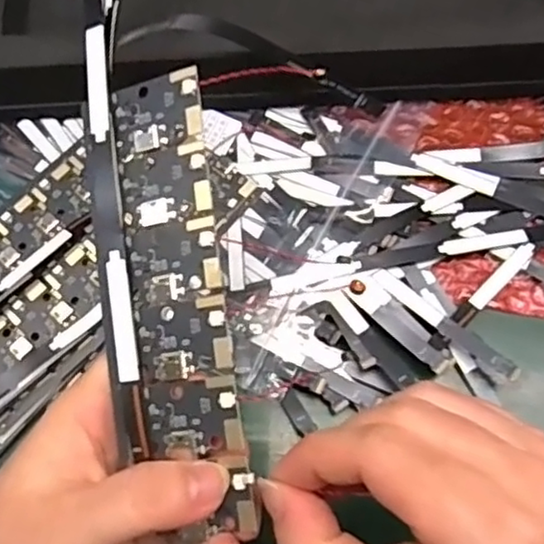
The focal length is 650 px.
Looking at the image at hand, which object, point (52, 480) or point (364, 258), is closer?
point (52, 480)

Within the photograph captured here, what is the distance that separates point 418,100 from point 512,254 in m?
0.083

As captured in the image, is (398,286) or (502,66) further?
(502,66)

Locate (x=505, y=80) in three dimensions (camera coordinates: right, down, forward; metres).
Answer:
(0.103, -0.084, 0.305)

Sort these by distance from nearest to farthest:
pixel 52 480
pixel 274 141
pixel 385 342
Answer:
1. pixel 52 480
2. pixel 385 342
3. pixel 274 141

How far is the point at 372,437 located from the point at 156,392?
0.067 m

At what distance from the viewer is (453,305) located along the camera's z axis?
0.902ft

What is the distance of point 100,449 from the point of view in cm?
18.1

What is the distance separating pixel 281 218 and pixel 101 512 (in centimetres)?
16.1

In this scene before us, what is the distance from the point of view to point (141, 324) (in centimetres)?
18.6

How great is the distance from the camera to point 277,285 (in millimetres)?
275

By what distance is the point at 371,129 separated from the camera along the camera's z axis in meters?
0.301

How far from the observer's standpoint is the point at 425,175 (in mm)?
295

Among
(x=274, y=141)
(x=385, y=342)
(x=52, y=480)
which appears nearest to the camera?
(x=52, y=480)

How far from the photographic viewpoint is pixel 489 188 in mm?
292

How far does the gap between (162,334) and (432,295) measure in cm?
13.3

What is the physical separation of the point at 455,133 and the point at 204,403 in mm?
191

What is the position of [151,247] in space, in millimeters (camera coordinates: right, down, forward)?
(-35, -7, 188)

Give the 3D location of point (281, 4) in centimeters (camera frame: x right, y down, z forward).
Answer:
(0.4, -12.6, 31.9)

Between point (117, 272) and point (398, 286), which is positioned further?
point (398, 286)

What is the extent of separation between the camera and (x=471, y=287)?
28.0 centimetres

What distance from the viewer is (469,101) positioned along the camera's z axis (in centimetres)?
31.2

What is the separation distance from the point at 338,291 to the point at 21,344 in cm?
13.5
